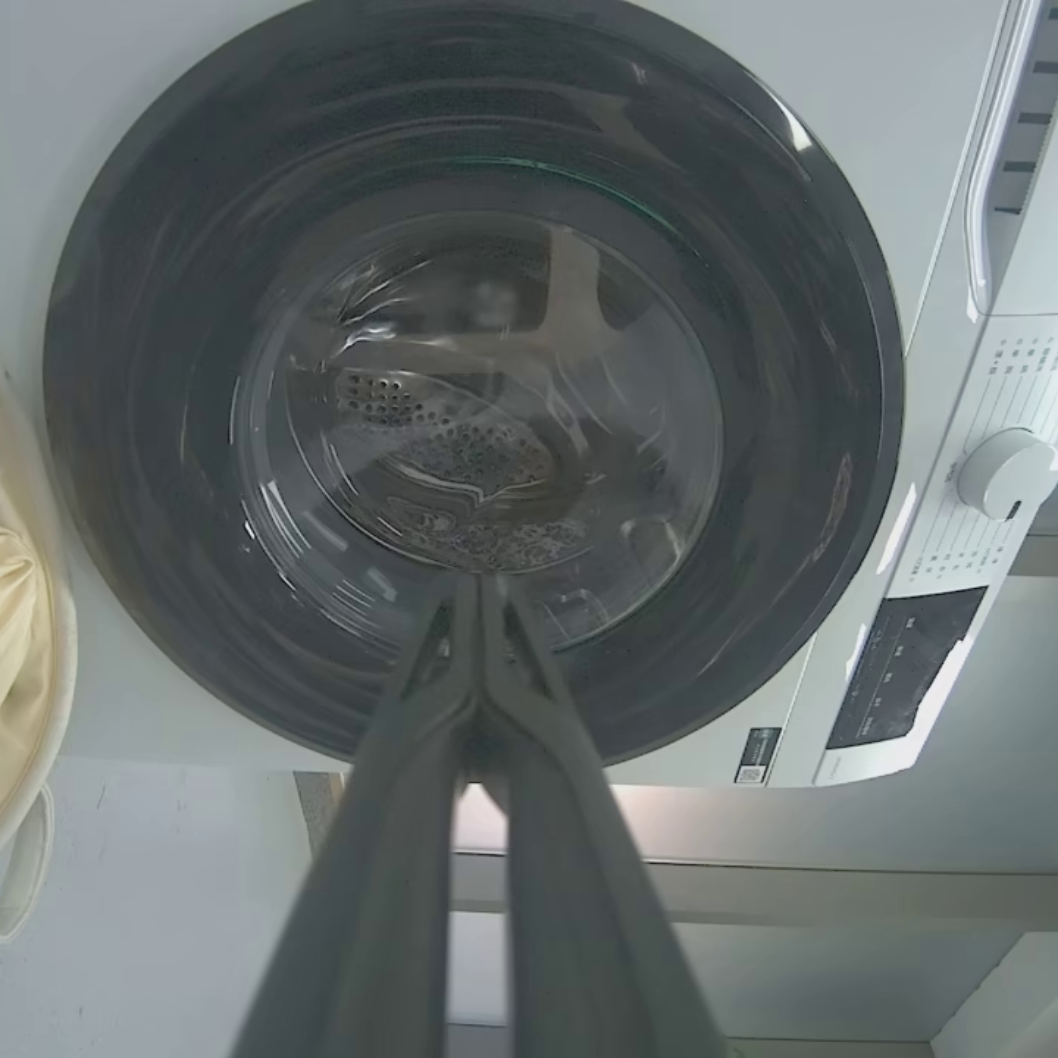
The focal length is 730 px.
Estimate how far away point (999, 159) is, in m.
0.341
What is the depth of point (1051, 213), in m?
0.353
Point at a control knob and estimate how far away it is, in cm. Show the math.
Position in the image: (1010, 473)
Endpoints: (982, 513), (1034, 435)
Size in pixels = √((1034 − 982)² + (513 − 435)²) = 94 px
Physical size ≈ 5.2 cm
Distance = focal length × physical size ÷ size in pixels = 730 × 5.2 ÷ 94 = 40.4 cm
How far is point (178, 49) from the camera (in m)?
0.339
